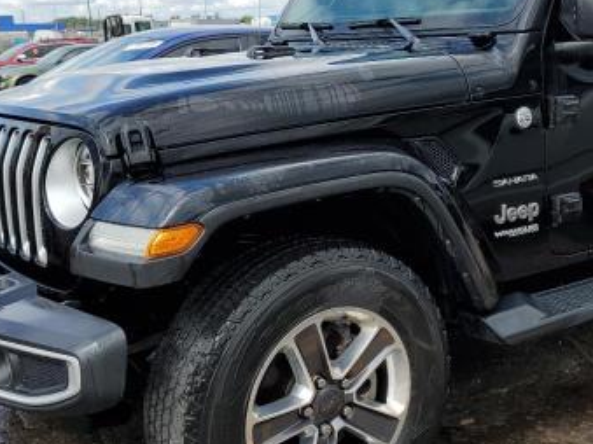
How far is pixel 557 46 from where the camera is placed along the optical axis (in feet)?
9.69

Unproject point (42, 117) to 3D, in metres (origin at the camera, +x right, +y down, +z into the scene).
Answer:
(-0.71, -0.29, 2.61)

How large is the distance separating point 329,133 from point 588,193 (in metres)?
1.10

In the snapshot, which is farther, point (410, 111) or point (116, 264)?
point (410, 111)

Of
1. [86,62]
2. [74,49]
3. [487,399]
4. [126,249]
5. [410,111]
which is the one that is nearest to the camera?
[126,249]

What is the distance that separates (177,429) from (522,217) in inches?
53.4

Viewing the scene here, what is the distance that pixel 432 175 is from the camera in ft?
8.70

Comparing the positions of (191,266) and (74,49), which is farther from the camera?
(74,49)

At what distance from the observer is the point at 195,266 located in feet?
8.32

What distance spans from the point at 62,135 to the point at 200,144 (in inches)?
15.7

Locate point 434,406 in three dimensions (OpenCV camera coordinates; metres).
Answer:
(0.42, 0.56, 2.70)

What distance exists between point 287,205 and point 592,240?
1.37 metres

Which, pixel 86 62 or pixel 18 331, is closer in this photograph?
pixel 18 331

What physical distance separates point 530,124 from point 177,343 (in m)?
1.38

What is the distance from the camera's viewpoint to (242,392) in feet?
7.72

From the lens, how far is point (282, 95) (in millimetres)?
2522

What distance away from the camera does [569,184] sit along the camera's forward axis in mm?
3057

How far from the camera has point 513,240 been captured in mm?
2964

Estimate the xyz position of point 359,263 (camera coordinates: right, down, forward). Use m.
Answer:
(0.18, 0.12, 2.50)

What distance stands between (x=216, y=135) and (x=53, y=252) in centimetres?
57

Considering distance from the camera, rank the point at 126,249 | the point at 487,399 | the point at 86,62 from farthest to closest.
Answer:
the point at 86,62, the point at 487,399, the point at 126,249

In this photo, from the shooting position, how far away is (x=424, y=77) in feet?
8.98

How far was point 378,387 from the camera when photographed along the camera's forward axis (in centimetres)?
271
